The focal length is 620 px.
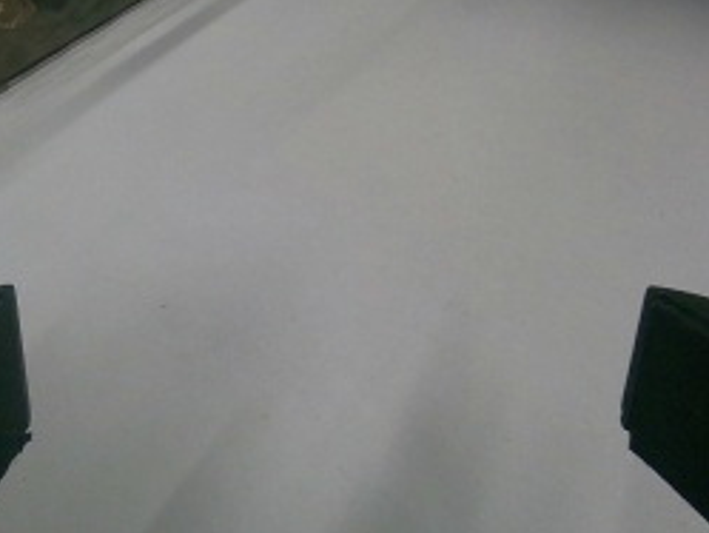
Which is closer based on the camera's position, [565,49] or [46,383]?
[46,383]

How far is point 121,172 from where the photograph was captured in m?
0.183

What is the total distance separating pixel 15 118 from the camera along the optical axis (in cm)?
18.9

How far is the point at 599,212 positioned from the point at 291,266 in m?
0.106

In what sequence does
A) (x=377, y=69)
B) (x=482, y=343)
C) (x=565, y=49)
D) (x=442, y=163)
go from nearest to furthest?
(x=482, y=343) → (x=442, y=163) → (x=377, y=69) → (x=565, y=49)

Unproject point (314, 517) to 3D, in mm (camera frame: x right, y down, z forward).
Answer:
(-9, 53, 131)

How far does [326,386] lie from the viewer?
152 mm

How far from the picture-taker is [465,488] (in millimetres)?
143

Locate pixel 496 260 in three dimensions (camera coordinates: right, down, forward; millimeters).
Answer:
(41, -2, 190)

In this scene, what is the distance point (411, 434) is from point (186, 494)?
0.053 meters

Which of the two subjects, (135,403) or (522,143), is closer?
(135,403)

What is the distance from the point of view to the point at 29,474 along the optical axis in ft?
0.402

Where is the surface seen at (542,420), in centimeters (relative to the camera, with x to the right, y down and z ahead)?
(4.5, 3.8, 15.9)

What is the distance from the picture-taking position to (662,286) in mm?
197

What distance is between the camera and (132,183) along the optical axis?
18.1cm

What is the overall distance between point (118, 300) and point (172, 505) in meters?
0.055

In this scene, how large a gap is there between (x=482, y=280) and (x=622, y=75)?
143 mm

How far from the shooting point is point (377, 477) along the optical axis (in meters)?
0.140

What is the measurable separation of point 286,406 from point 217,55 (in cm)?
14.7

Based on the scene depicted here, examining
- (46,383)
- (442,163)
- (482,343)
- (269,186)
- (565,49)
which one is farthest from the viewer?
(565,49)

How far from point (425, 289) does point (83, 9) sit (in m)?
0.158

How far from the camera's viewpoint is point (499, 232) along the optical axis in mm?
199

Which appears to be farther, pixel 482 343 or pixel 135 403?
pixel 482 343
